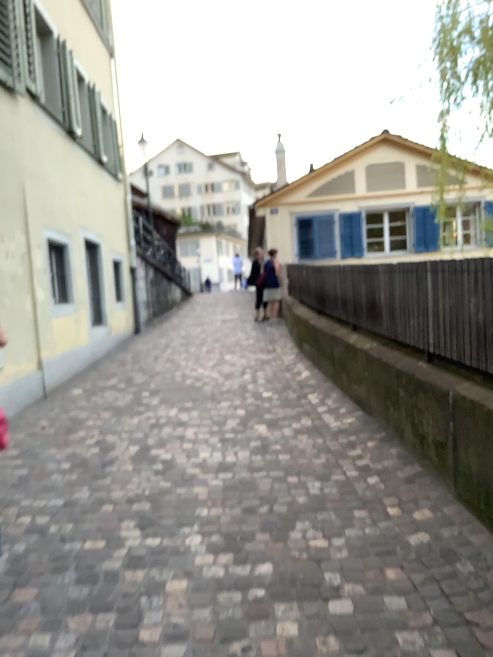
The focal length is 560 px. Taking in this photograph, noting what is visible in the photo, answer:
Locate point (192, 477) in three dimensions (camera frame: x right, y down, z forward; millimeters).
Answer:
(-335, 990, 3529)

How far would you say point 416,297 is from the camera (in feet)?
12.3

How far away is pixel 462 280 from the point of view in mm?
3059

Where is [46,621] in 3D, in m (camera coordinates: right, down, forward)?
(-0.78, 1.18, 2.19)

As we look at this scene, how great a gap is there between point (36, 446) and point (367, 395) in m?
2.69

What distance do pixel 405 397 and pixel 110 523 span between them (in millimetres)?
2068

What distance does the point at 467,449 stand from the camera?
295 cm

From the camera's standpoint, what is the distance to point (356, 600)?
2.27m

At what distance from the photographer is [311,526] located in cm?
288

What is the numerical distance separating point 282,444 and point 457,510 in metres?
1.46

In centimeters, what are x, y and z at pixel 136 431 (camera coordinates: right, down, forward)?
(-88, 89, 449)

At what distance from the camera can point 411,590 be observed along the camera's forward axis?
2.32 m

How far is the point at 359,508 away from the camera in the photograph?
306cm

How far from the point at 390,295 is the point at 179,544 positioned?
8.07 feet

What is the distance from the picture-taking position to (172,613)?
221cm

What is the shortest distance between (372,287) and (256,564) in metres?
2.80

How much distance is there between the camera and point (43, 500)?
3252 millimetres

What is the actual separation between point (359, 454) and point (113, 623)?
2133 mm
